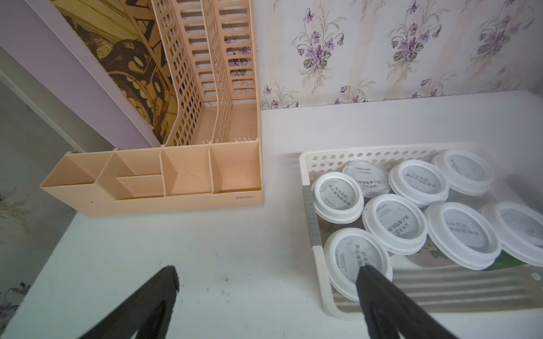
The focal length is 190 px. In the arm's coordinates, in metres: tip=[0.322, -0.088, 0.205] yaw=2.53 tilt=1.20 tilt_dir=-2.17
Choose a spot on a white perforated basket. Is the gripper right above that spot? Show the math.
White perforated basket: pixel (451, 288)
Going straight down, the gripper lands at: (271, 319)
Gap right in the picture ≈ 0.238 m
Gap up in the picture ≈ 0.029 m
Picture right, in the arm's axes = (cos(yaw), sin(yaw)) = (cos(2.53), sin(2.53)) = (-0.819, 0.574)
Picture up, in the arm's axes = (-sin(yaw), cos(yaw)) = (-0.574, -0.819)
Move = gap right × picture right + gap up × picture up = 0.238 × (-0.819, 0.574) + 0.029 × (-0.574, -0.819) = (-0.212, 0.113) m
New position = tip + move = (0.322, -0.088) + (-0.212, 0.113) = (0.110, 0.025) m
Length of the move = √((-0.212)² + 0.113²) = 0.240 m
Lined up (within 0.02 m)? 0.240 ≥ 0.02, so no
